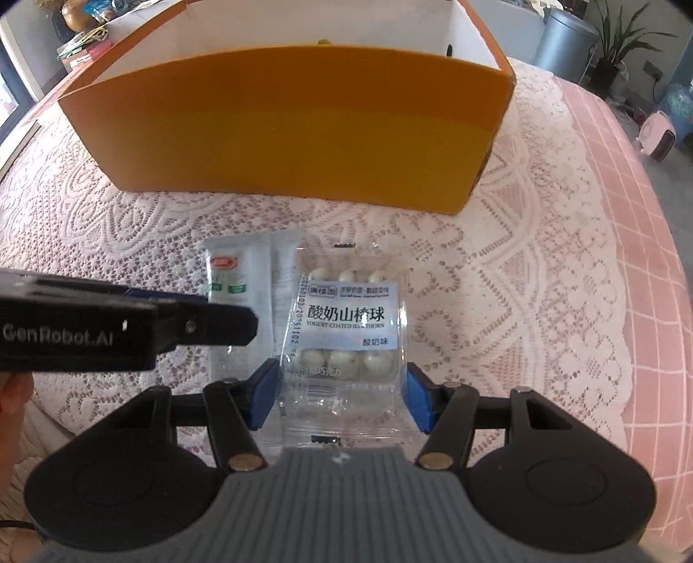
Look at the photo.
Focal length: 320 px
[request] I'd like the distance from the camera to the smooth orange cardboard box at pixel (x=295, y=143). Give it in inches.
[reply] Around 7.0 in.
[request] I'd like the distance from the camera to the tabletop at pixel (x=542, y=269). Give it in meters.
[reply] Around 0.203 m.
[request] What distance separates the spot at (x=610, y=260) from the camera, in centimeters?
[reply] Around 20.7 cm.
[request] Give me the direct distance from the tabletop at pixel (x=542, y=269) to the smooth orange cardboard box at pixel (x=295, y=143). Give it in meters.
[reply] Around 0.189 m.
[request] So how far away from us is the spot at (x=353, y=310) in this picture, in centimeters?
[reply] Around 15.0 cm.
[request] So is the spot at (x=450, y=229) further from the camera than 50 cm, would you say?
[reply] No.
